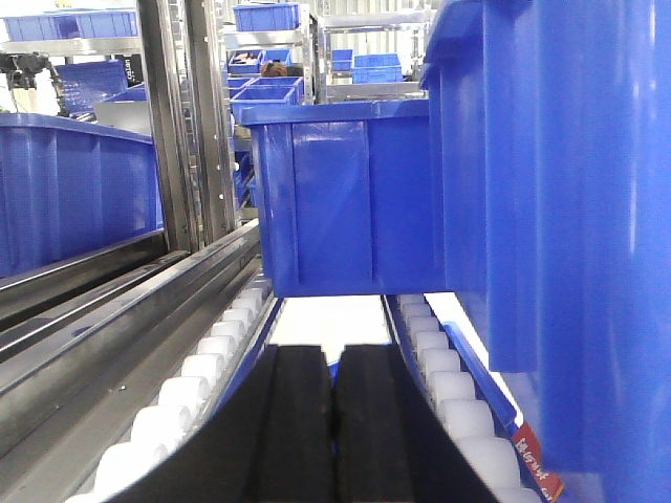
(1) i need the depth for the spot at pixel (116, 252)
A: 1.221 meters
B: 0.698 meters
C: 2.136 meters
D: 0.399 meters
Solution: B
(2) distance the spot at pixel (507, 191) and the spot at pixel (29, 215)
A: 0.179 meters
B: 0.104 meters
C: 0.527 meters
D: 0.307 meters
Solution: C
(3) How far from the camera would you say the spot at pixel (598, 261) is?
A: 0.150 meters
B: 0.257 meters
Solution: A
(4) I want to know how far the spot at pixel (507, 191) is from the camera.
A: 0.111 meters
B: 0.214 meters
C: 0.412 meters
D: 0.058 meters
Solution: B
